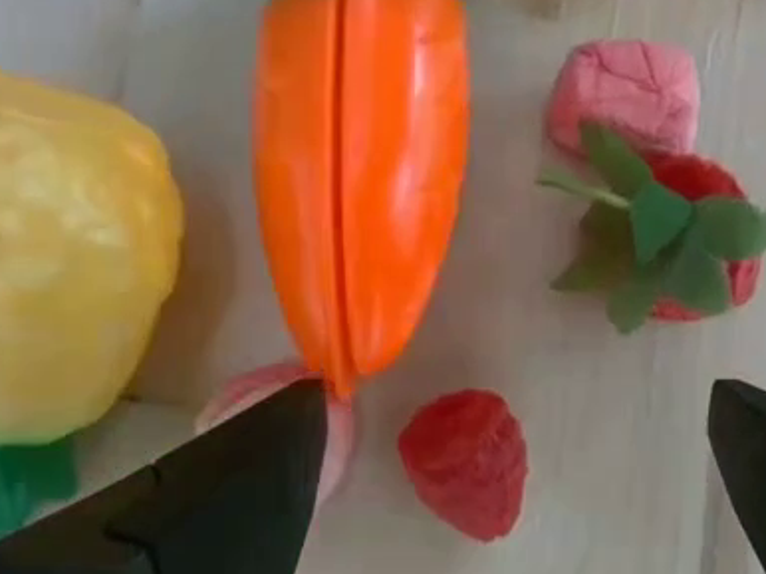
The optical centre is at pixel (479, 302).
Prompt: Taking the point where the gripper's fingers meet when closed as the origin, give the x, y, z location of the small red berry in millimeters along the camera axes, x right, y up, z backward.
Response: [-13, -11, -6]

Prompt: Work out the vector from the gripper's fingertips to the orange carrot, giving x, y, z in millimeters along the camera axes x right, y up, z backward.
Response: [-28, 38, 14]

